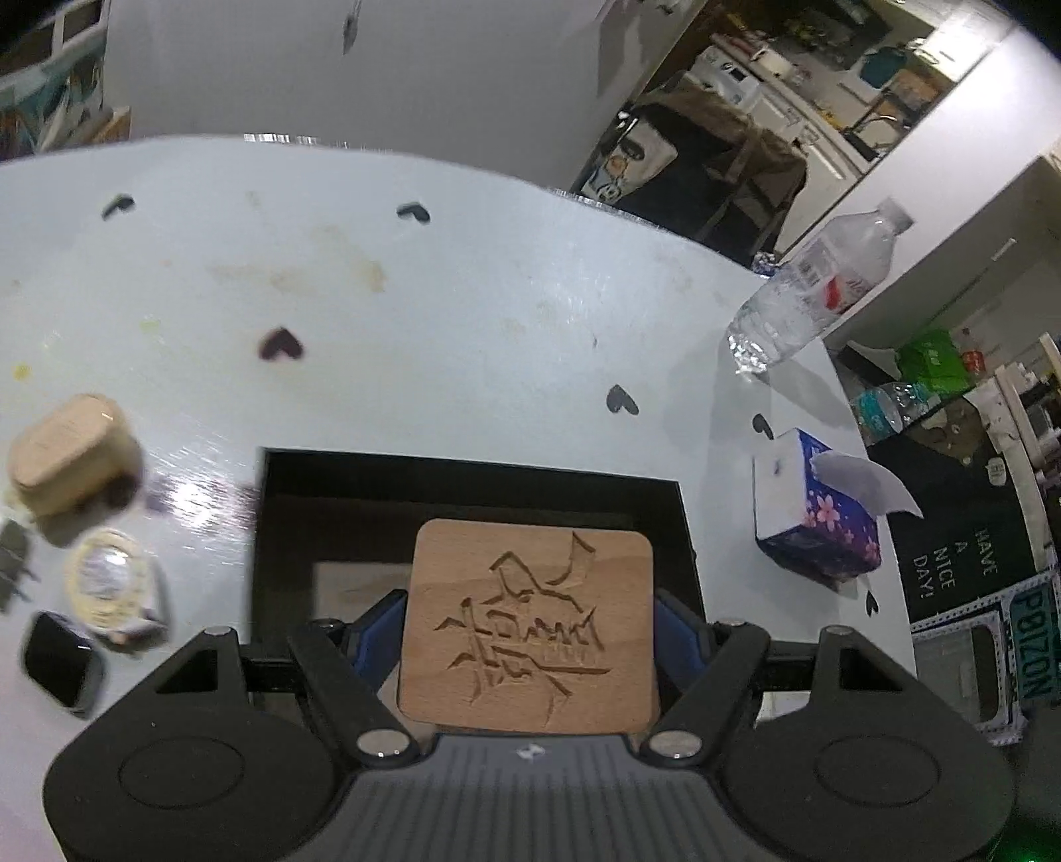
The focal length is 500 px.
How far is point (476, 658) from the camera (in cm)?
13.0
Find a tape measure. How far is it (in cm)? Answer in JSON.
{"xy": [110, 584], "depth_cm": 16.2}
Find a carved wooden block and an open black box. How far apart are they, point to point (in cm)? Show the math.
Carved wooden block: pixel (528, 624), depth ~ 13.4 cm
Open black box: pixel (465, 475), depth ~ 21.3 cm
Gap across the image ~ 5.1 cm
Depth gap = 21.3 - 13.4 = 7.9 cm
Distance = sqrt(gap across the image**2 + depth gap**2) = sqrt(5.1**2 + 7.9**2) = 9.4 cm
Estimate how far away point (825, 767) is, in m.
0.049
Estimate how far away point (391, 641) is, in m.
0.128
